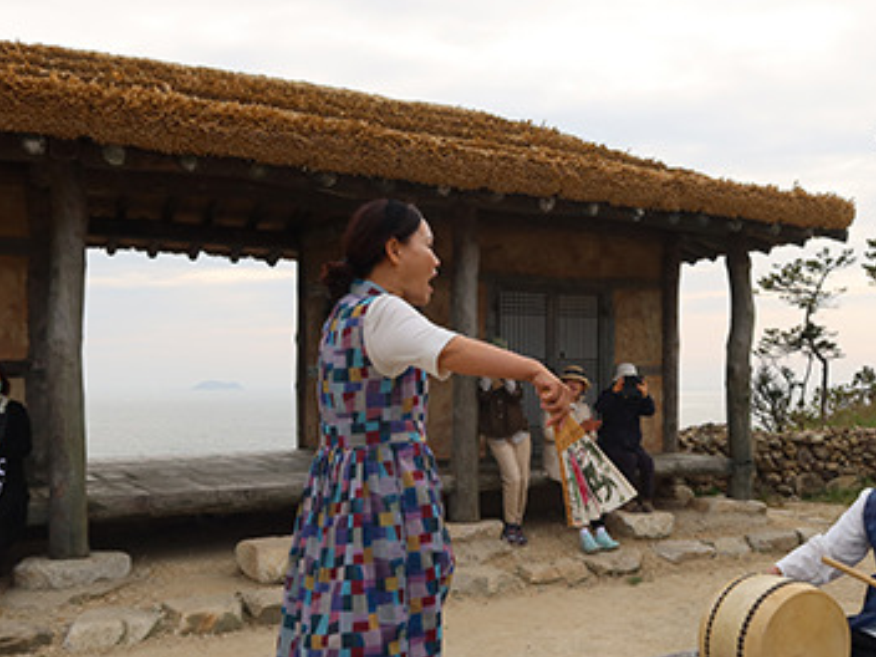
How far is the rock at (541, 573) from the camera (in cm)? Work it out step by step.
Opposite edges: (516, 574), (560, 573)
Real size ≈ 31.5 cm
Size in the image = sqrt((560 - 516)^2 + (574 - 573)^2) = 44 px
Focal length ≈ 940 px
Depth = focal length * real size / size in the image = 940 * 31.5 / 44 = 673.0 cm
